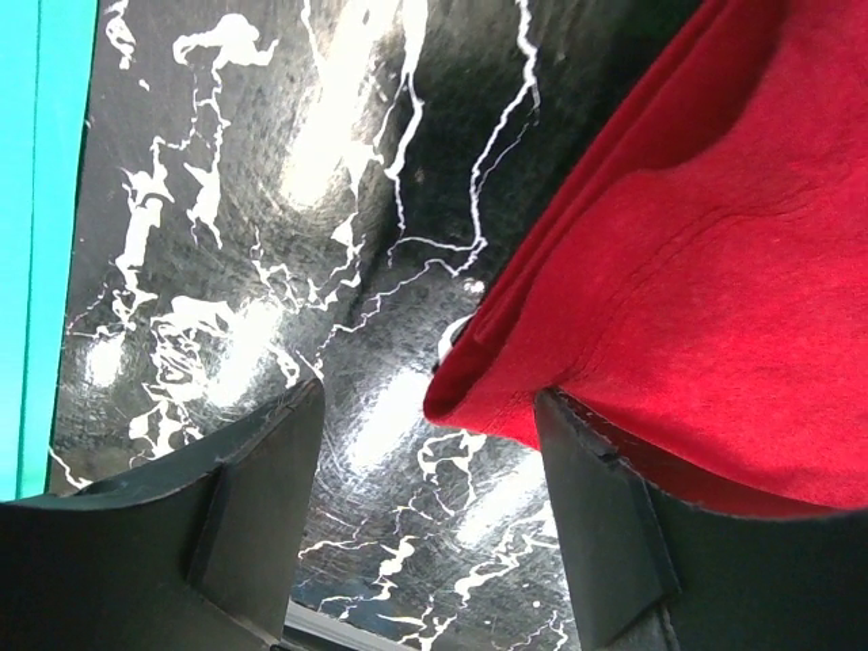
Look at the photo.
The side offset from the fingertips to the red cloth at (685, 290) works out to 6 centimetres to the right.
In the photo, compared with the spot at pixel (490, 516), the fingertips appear higher.
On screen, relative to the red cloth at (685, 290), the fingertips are lower.
